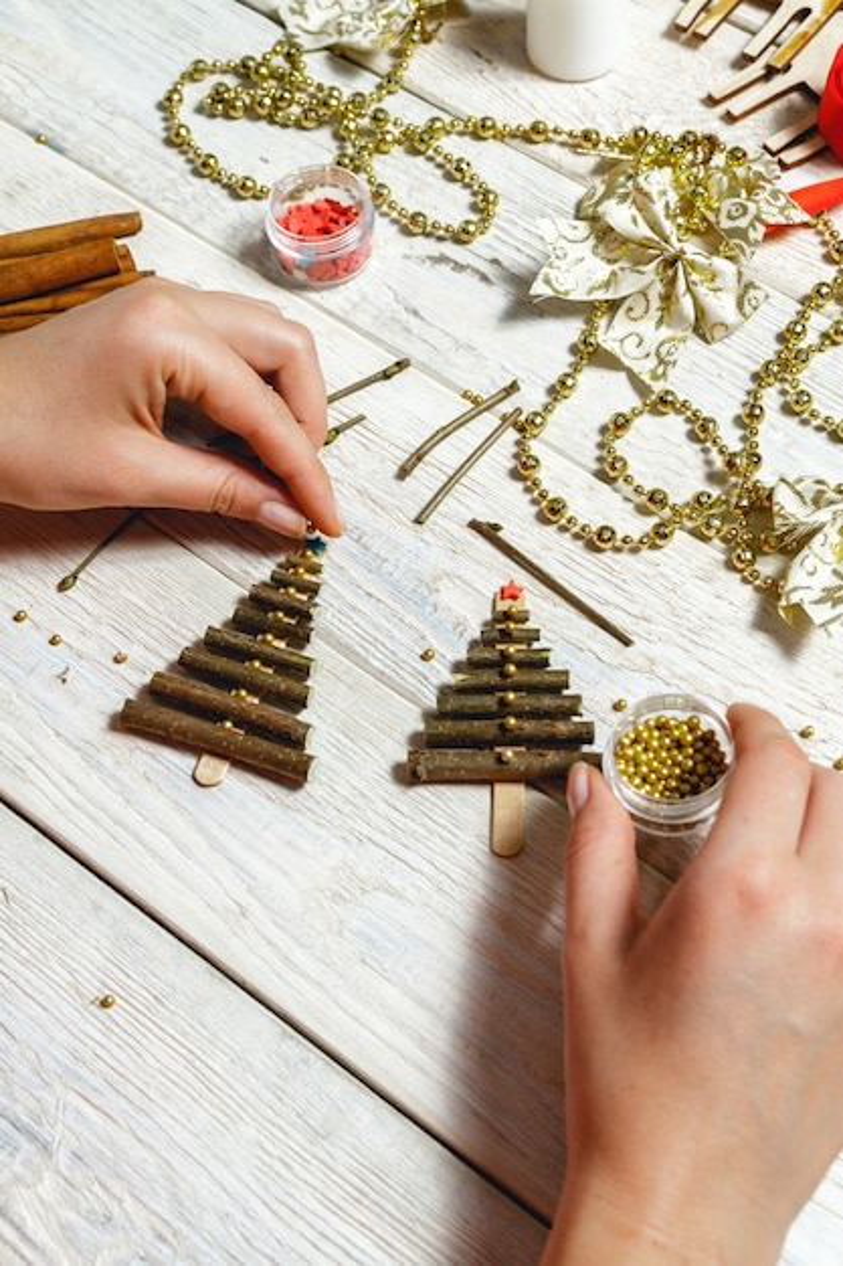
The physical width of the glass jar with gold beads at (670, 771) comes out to 0.041 m.
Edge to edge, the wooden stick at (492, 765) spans 0.010 m.
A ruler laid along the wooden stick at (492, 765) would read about 0.065 m.
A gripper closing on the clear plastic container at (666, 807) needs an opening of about 0.041 m.
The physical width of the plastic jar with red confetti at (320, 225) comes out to 0.047 m.
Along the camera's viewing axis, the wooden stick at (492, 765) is 0.677 m out.
